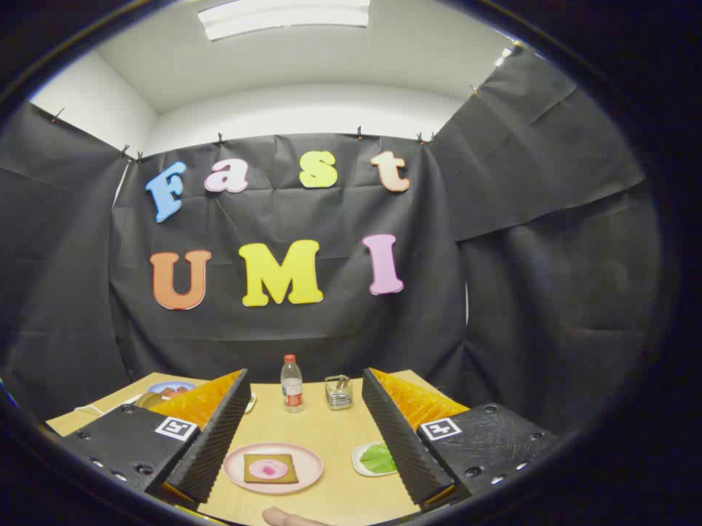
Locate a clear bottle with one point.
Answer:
(292, 383)

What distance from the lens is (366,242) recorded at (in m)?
1.107

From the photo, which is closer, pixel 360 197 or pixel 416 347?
pixel 416 347

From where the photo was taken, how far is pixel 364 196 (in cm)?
116.7

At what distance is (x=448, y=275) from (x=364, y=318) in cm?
48.9

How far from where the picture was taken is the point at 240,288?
0.954 meters

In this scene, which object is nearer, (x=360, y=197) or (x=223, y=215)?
(x=223, y=215)

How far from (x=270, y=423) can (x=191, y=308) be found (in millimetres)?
692

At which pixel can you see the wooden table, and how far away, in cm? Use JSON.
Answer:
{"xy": [316, 432], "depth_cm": 46.6}

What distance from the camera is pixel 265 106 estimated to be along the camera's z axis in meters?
1.239

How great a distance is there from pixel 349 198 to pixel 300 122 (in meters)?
0.752

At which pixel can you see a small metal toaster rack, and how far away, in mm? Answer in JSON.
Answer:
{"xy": [338, 391], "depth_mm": 604}

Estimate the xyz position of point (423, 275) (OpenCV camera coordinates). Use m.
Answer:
(0.360, 0.070, 1.120)

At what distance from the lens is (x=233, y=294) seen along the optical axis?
0.939m

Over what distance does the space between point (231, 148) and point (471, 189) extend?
4.371ft

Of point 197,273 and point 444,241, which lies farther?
point 444,241

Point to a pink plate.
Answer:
[273, 467]

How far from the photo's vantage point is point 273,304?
975mm

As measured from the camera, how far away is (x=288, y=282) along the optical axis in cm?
100.7

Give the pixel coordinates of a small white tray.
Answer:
(368, 459)

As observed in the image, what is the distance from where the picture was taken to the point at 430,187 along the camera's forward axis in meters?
1.223

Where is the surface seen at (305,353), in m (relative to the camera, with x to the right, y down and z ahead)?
(-0.190, 0.460, 0.952)
